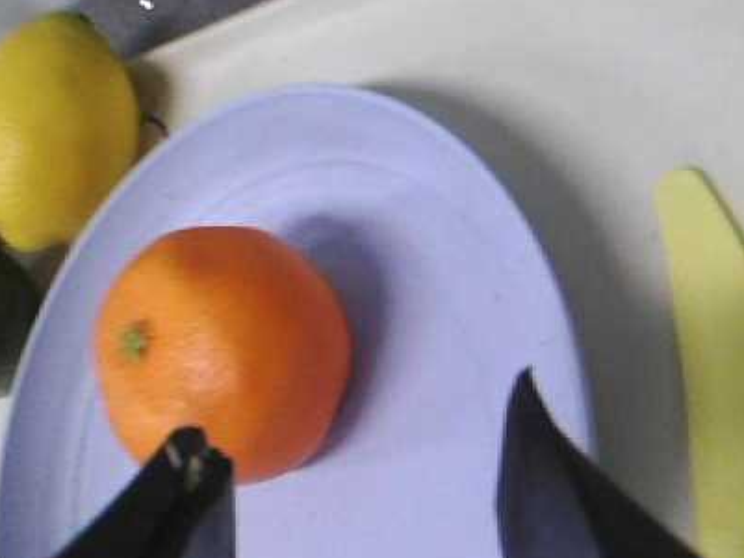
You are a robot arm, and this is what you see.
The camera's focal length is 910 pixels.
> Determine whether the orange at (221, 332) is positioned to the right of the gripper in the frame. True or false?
False
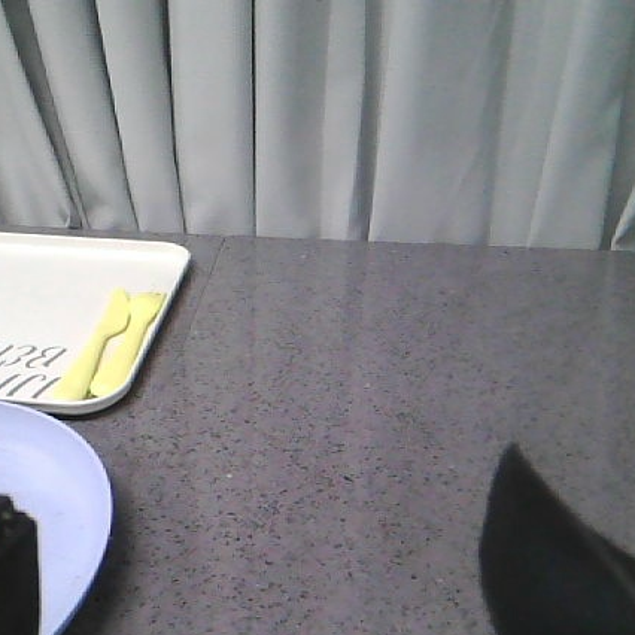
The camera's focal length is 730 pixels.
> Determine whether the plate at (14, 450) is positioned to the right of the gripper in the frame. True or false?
False
